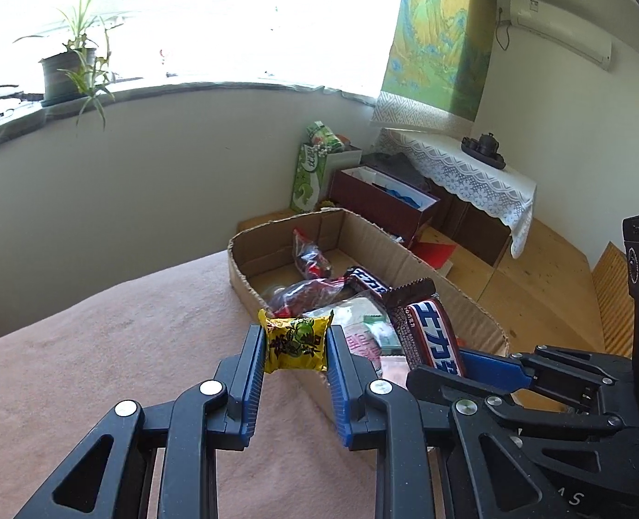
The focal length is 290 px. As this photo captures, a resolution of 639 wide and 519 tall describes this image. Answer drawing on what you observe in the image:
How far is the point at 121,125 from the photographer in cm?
45.3

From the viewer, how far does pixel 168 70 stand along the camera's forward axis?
0.968 meters

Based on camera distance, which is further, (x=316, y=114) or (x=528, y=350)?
(x=316, y=114)

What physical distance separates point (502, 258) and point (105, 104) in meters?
1.448

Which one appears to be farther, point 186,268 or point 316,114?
point 316,114

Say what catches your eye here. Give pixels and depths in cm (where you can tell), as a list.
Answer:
- small yellow snack packet (297, 344): 11.5 cm
- lace-covered cabinet (473, 170)
- potted plant (70, 68)
- pink blanket (93, 351): 19.7 cm

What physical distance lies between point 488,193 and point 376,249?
822 mm

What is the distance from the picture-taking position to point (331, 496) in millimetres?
154

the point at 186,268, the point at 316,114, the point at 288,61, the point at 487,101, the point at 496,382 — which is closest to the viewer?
the point at 496,382

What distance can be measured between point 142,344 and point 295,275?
188mm

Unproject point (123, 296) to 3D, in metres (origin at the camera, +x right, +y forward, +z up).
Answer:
(-0.211, 0.255, -0.041)

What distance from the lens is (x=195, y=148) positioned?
0.626 metres

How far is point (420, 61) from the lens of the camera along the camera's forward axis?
100.6cm

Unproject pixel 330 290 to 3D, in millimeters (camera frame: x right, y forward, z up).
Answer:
(10, 266, -29)

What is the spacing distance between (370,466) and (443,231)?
4.637ft

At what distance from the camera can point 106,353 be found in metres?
0.201

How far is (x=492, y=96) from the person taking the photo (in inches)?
63.66

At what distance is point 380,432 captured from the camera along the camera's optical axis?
0.066m
